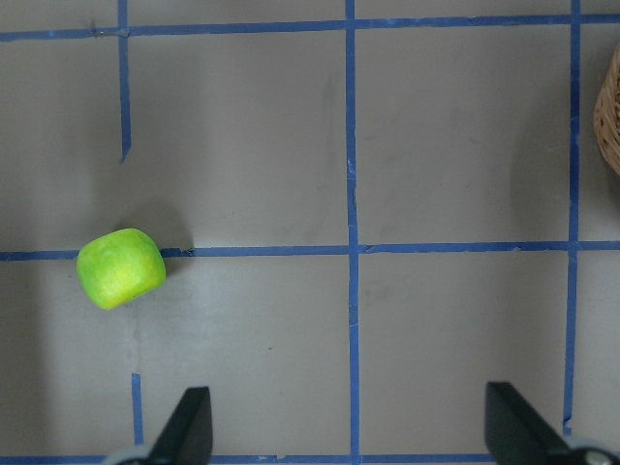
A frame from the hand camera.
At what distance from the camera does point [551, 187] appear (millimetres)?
477 mm.
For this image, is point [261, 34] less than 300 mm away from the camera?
No.
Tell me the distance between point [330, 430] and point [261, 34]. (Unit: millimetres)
436 mm.
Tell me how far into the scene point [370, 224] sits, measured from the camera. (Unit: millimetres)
484 mm.
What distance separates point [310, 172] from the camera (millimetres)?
482 mm.
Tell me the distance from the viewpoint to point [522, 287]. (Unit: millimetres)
485 mm.
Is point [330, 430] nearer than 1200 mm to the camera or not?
Yes.
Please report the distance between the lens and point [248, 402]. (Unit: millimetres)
502 mm.
